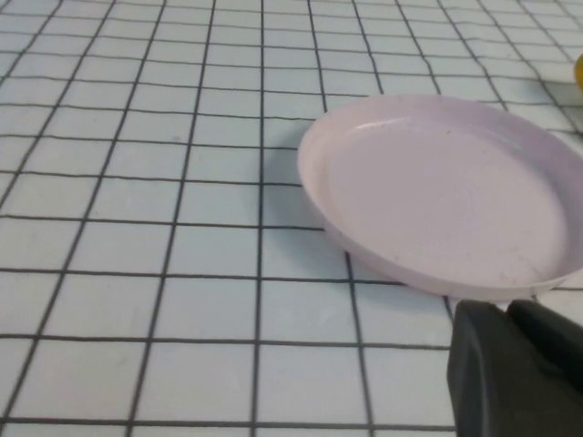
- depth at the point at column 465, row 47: 51.8 centimetres.
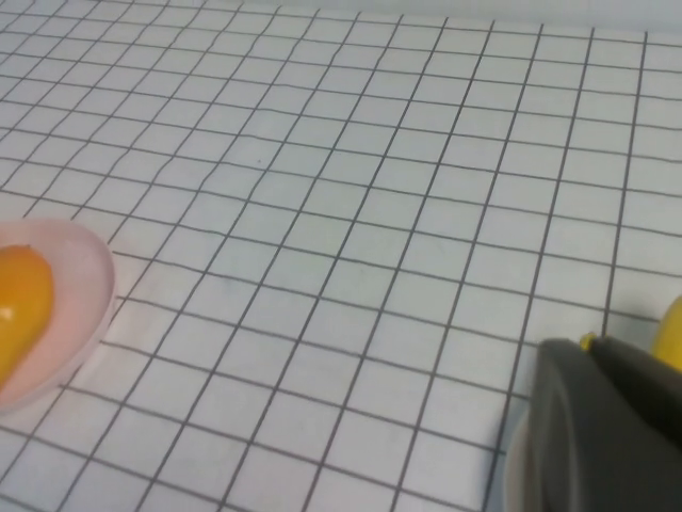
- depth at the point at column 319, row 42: 71.7 centimetres.
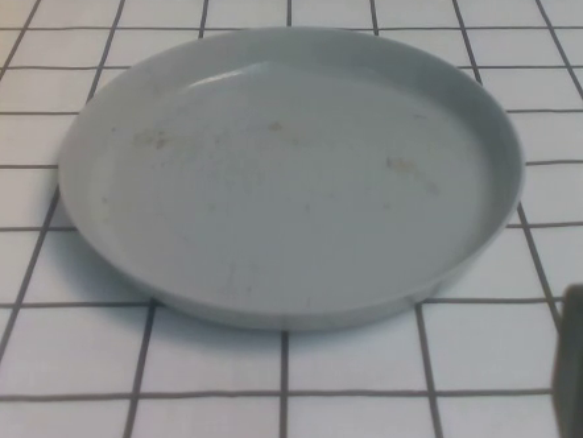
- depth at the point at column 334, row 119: 38.6 centimetres.
